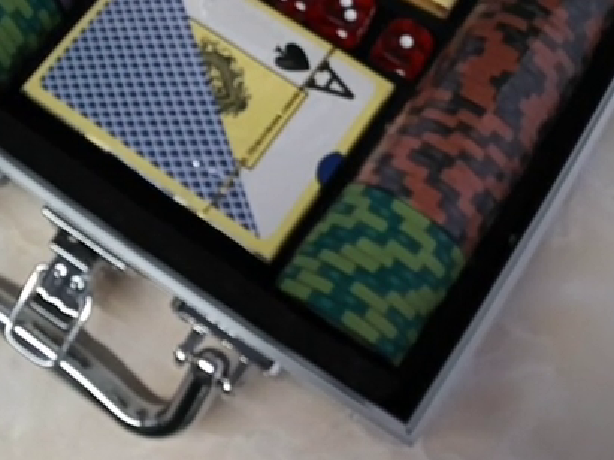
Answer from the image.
From where this photo was taken, how far away is point <227, 365>, in metres? A rough figure will do. Number only.
0.20
Point <286, 212> from point <507, 251>, distance, in metres? A rough figure will do. Number only.
0.06
Looking at this photo, what's the depth of point <535, 280>, in metres? A rough figure will do. Number only.
0.23
Tell me how far into the scene point <507, 251> sits, measured from the camera. Give it in metres. A rough figure will do. Number only.
0.21
At what distance from the camera does point <9, 417> appear, in metres? A rough figure will do. Number only.
0.22
From point <227, 365>, how far is point <575, 36>, in metres? A rough figure will do. Number only.
0.13
Calculate the distance from point <199, 91> to point <9, 417>. Give it in metres. A rough figure will do. Number only.
0.11
depth from camera for point <199, 91>
Give it in metres. A rough figure will do. Number only.
0.22
